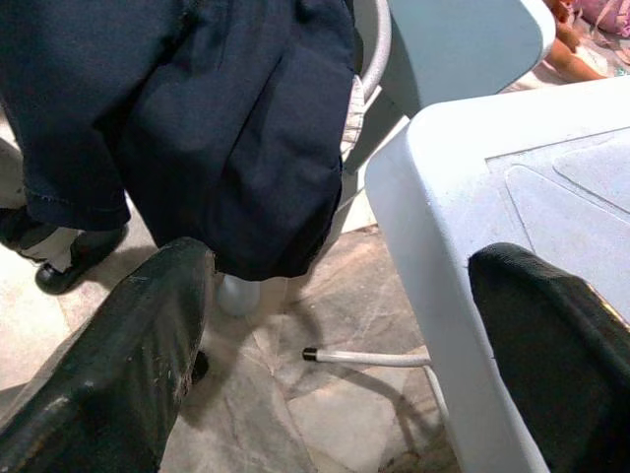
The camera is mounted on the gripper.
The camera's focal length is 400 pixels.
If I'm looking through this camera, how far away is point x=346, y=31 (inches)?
About 13.8 in.

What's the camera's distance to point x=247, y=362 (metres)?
0.807 m.

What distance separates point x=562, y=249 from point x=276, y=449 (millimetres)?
It comes to 776 mm.

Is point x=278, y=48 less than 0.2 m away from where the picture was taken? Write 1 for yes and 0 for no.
0

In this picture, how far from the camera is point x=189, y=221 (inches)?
Close to 11.3 in.

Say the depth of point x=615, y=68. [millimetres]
I'd estimate 1296 mm.

